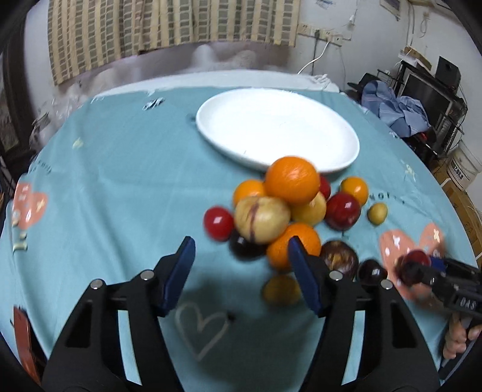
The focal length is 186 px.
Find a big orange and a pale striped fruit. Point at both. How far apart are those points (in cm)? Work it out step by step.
Big orange: pixel (291, 179), depth ~ 13.3 cm
Pale striped fruit: pixel (262, 218), depth ~ 11.8 cm
Offset across the image ~ 3.5 cm
Depth offset = 13.3 - 11.8 = 1.5 cm
Straight-line distance = sqrt(offset across the image**2 + depth offset**2) = sqrt(3.5**2 + 1.5**2) = 3.8 cm
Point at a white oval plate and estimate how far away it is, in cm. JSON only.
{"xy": [270, 126], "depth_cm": 29.3}
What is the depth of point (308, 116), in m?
0.32
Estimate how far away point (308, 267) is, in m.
0.08
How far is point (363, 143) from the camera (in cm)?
27.7
